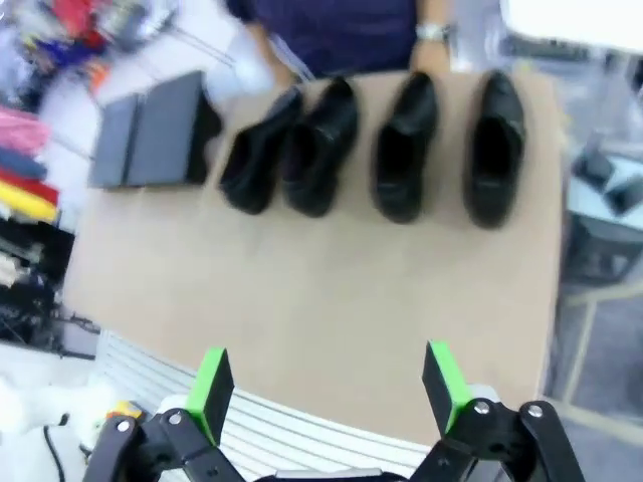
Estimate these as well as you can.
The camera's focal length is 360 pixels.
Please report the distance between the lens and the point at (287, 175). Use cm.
The point at (287, 175) sits about 55.2 cm away.
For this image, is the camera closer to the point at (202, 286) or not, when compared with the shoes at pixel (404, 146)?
no
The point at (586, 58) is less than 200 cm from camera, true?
yes
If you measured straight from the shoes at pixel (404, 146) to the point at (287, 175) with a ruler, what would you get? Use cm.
Around 18.2 cm.
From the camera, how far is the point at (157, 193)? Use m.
0.810 m from the camera.
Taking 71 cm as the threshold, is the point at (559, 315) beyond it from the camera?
yes
